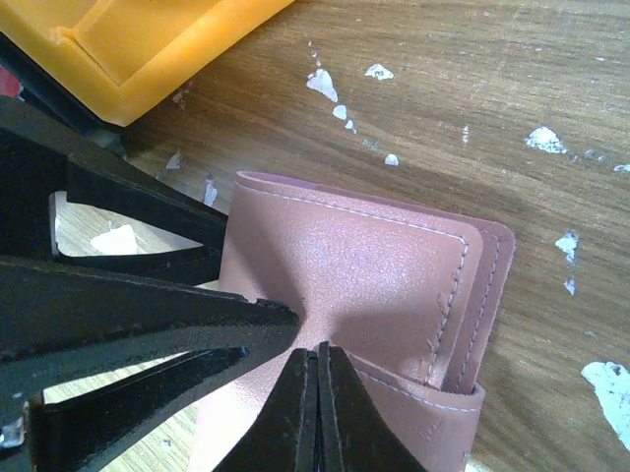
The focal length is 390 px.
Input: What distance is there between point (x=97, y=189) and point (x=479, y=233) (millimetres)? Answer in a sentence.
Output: Between point (x=97, y=189) and point (x=479, y=233), the distance is 93 millimetres.
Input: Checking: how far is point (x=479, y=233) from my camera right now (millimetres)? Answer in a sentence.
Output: The z-distance from the camera to point (x=479, y=233) is 83 millimetres.
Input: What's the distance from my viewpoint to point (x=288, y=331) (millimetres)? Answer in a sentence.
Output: The estimated depth of point (x=288, y=331) from the camera is 104 millimetres.
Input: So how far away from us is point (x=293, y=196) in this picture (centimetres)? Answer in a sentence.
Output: From the viewpoint of this photo, point (x=293, y=196) is 10.4 centimetres away.
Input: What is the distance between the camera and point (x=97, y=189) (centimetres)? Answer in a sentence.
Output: In camera coordinates, point (x=97, y=189) has a depth of 9.8 centimetres.
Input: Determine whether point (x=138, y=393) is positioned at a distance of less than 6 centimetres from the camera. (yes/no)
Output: no
